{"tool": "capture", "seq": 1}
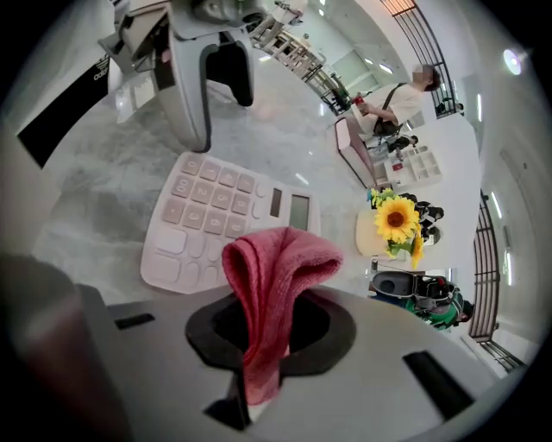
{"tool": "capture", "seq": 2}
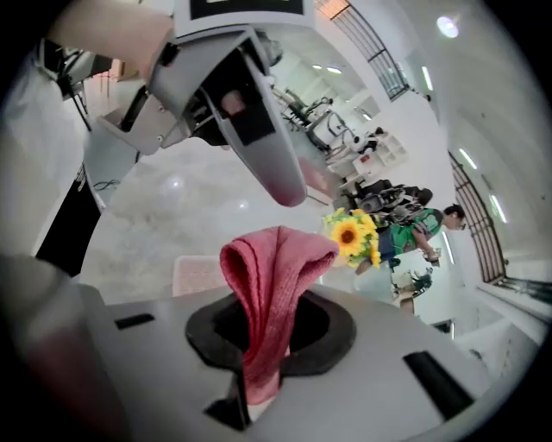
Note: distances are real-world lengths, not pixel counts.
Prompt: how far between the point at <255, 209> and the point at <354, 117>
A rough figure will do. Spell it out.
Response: Two hundred three inches.

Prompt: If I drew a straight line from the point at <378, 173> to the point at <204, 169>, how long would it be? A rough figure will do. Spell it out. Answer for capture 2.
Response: One hundred forty-nine inches.

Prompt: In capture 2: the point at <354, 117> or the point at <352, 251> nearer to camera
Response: The point at <352, 251>.

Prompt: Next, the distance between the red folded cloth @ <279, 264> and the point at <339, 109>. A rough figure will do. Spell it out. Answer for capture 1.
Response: One hundred sixty-four inches.

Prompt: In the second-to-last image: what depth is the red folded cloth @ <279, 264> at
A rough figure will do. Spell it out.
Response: Three inches.

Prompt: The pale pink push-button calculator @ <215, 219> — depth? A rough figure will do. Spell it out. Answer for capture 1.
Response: Four inches.

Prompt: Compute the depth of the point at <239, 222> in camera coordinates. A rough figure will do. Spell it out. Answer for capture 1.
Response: Four inches.

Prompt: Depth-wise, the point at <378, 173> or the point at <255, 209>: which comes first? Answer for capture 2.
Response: The point at <255, 209>.

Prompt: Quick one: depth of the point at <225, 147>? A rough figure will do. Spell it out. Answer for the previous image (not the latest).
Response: Five inches.

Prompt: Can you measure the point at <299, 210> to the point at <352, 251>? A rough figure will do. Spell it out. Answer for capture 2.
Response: Eight inches.

